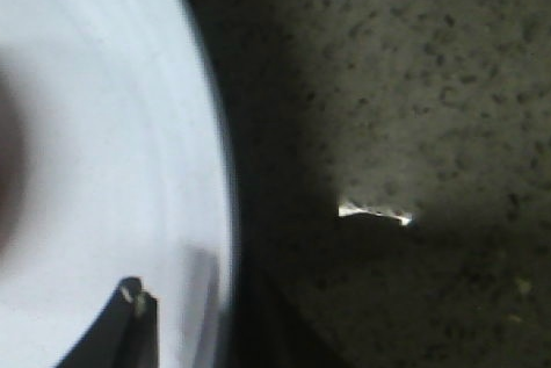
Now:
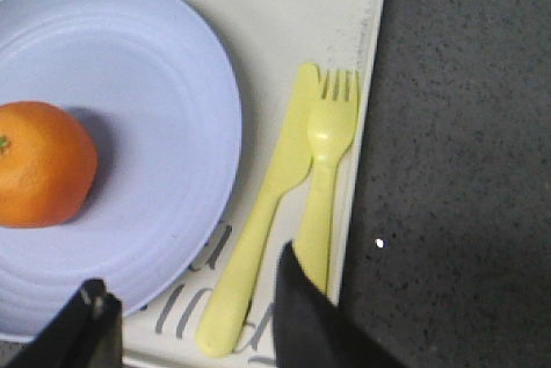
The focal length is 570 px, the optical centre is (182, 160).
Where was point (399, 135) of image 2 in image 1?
out of view
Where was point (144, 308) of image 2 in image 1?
out of view
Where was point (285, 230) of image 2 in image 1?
out of view
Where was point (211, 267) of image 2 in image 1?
out of view
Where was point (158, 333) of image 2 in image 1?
out of view
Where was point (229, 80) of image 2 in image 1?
out of view
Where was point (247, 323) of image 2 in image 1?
out of view
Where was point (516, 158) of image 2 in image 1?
out of view
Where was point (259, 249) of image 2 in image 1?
out of view
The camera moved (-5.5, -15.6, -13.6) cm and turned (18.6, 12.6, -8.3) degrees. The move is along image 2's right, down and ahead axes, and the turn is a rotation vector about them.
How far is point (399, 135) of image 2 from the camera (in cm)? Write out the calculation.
Match in image 1: out of view, so can't triangulate
Depth by eye ≈ 31.1 cm
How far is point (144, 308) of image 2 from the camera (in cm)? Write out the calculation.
Match in image 1: out of view, so can't triangulate
Depth by eye ≈ 31.6 cm
